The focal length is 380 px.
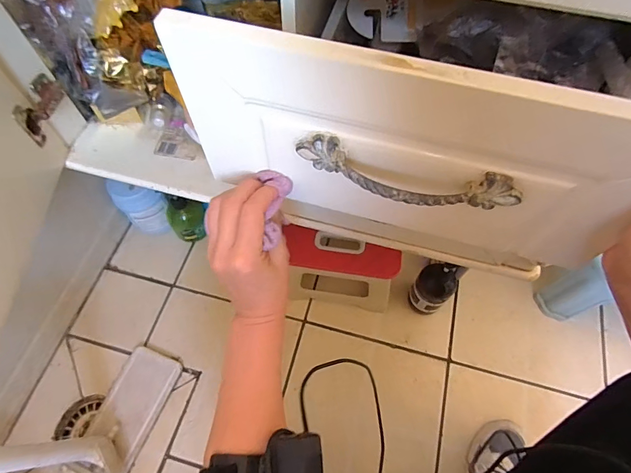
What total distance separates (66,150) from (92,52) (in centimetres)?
15.4

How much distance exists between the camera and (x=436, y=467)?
0.699 m

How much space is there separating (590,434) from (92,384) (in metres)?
0.847

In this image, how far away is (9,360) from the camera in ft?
2.321

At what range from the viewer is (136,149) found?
1.934 feet

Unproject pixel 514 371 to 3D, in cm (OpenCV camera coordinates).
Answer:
(41.0, 27.8, 77.3)

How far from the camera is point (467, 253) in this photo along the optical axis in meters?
0.503

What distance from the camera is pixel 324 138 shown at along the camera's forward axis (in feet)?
0.861

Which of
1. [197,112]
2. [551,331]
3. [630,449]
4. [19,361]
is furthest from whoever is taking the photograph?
[551,331]

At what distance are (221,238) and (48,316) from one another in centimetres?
67.2

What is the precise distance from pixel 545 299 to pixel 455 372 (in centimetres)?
26.4

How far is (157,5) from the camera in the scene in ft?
1.872

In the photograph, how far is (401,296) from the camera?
0.832 m

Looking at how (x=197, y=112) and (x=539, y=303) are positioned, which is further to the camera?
(x=539, y=303)

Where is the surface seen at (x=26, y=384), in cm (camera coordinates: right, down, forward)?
(-57.1, 29.4, 74.3)

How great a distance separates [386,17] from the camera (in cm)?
36.1

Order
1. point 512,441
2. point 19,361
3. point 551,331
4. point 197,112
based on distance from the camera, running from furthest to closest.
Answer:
point 551,331 → point 19,361 → point 512,441 → point 197,112

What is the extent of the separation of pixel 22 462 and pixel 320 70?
27.03 inches

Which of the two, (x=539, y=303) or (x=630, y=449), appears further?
(x=539, y=303)

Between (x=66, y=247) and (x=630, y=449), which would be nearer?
(x=630, y=449)

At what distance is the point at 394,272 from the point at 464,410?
336mm

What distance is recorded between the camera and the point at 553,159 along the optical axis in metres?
0.232

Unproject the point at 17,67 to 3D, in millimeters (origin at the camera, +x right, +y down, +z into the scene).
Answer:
(-386, -219, 487)
